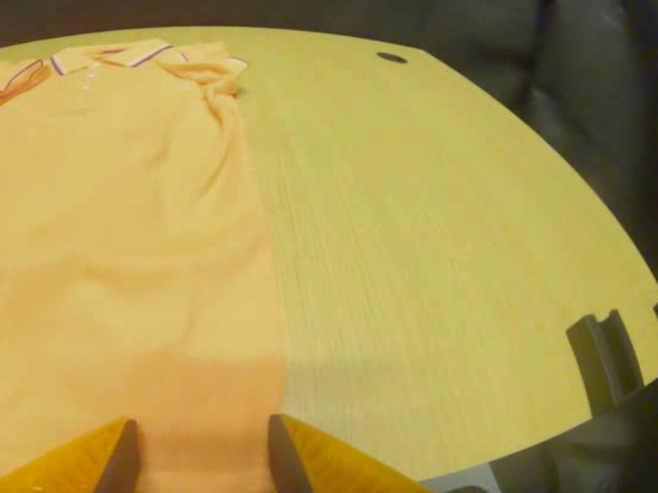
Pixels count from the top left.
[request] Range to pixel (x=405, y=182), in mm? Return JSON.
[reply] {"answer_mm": 308}
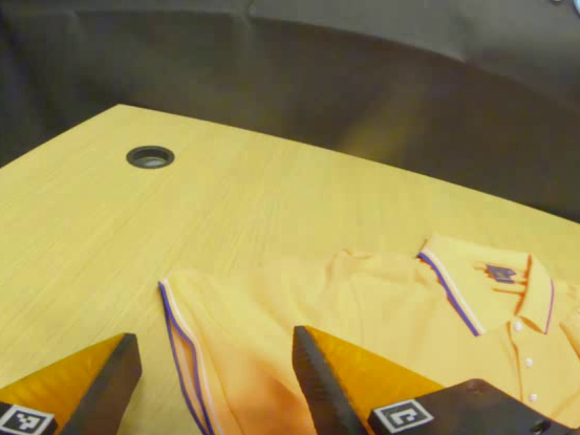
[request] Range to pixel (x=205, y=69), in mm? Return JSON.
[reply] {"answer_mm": 442}
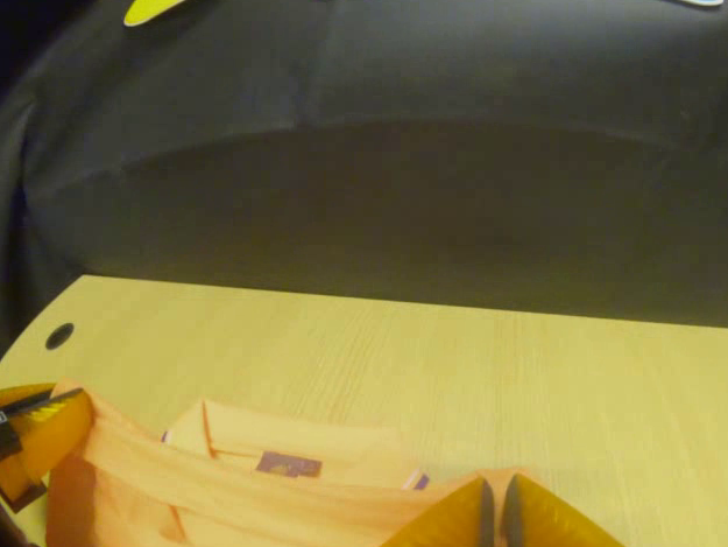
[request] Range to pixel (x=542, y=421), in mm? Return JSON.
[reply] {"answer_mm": 200}
